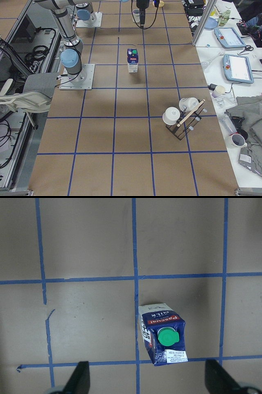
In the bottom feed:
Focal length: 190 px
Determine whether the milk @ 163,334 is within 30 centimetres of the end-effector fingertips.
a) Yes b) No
a) Yes
